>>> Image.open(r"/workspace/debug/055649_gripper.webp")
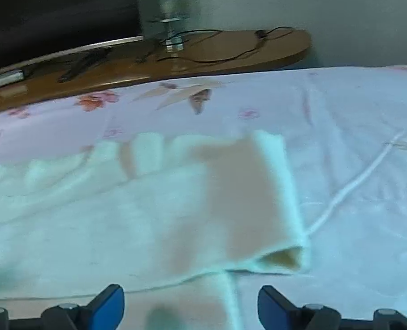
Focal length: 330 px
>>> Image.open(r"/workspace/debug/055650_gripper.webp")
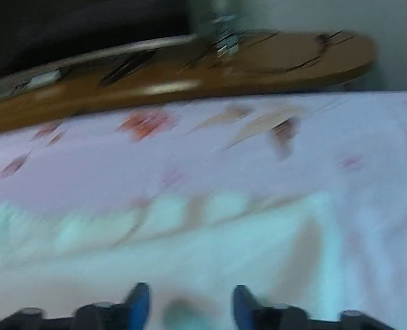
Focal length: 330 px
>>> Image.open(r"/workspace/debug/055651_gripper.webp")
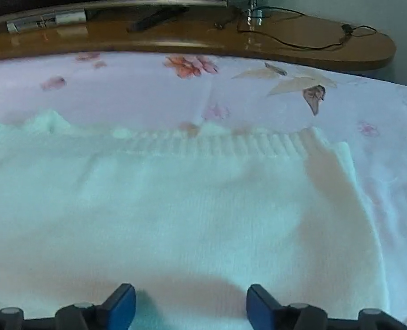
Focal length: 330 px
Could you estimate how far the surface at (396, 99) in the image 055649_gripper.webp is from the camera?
Roughly 39.7 centimetres from the viewpoint.
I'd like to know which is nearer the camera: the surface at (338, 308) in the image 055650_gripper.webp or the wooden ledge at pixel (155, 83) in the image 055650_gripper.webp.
The surface at (338, 308) in the image 055650_gripper.webp sits closer.
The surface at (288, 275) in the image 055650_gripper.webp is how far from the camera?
Roughly 18.3 centimetres.
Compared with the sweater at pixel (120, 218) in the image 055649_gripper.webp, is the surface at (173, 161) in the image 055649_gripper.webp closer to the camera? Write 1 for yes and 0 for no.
0
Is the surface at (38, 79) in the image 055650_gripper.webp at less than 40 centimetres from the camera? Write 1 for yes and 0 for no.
0
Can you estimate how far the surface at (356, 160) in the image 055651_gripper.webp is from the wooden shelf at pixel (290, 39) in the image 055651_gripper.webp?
Roughly 58.4 centimetres.
